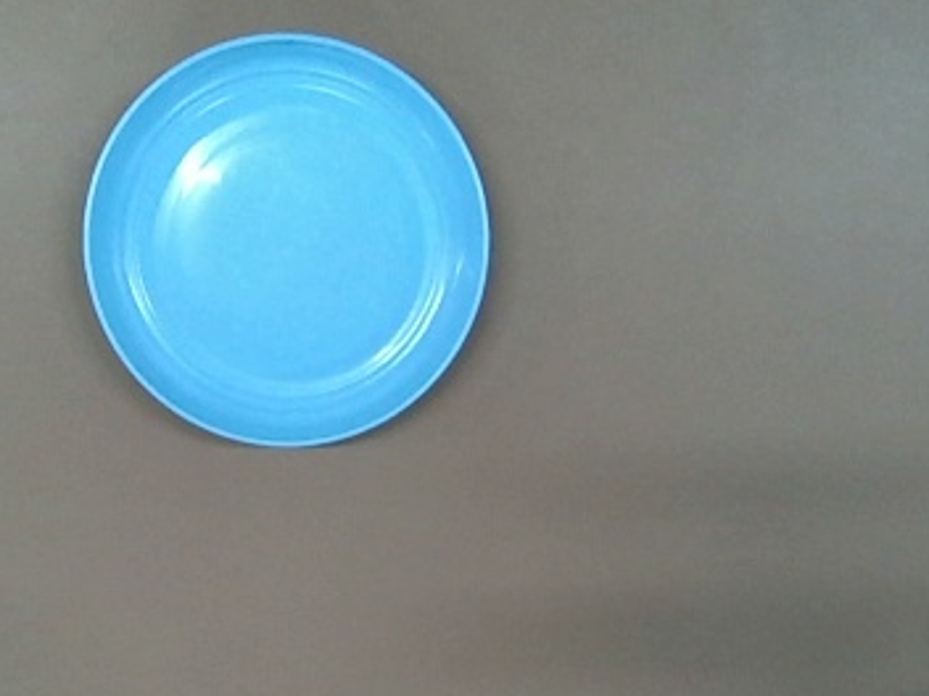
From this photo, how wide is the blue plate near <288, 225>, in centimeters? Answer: Roughly 19.8 cm.
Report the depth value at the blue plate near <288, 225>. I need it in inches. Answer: Estimated at 20.2 in.
